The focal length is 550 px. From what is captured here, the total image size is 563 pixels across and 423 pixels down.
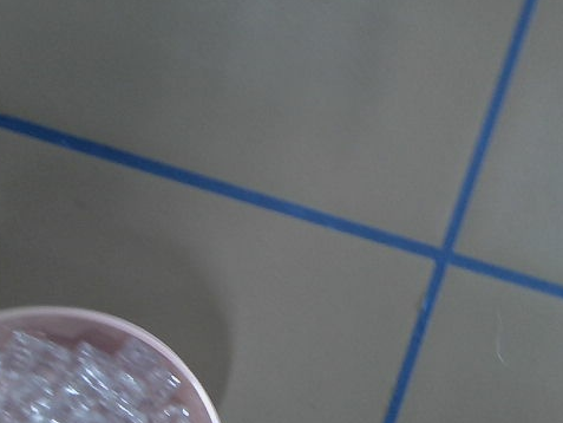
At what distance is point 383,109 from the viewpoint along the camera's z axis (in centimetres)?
41.0

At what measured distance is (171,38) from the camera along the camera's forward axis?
38.7 cm

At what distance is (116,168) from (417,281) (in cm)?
23.8

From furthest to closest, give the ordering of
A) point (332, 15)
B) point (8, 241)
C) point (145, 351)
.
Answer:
point (332, 15) > point (8, 241) > point (145, 351)

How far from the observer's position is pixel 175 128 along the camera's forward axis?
0.389 meters

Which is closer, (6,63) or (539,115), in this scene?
(6,63)

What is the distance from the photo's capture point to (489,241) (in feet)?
1.397

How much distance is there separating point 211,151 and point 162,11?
10.2cm

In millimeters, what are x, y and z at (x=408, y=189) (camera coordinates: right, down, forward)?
(97, -17, 415)

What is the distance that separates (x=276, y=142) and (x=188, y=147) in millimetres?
64

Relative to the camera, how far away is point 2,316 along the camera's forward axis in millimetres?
284

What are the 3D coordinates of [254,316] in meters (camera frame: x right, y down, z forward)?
(-0.020, 0.077, 0.401)

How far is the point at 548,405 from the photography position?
17.26 inches

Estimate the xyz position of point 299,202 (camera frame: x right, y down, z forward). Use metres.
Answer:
(0.013, -0.006, 0.403)

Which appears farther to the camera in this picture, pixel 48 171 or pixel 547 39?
pixel 547 39

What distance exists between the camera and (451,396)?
426 millimetres

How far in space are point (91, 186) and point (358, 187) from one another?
191 mm

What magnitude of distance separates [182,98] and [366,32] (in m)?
0.143

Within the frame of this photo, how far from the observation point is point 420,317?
420 mm

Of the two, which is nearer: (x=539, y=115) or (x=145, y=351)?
(x=145, y=351)

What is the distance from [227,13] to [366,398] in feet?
0.996

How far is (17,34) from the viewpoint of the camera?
0.373 meters

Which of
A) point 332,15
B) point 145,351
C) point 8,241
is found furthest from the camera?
point 332,15
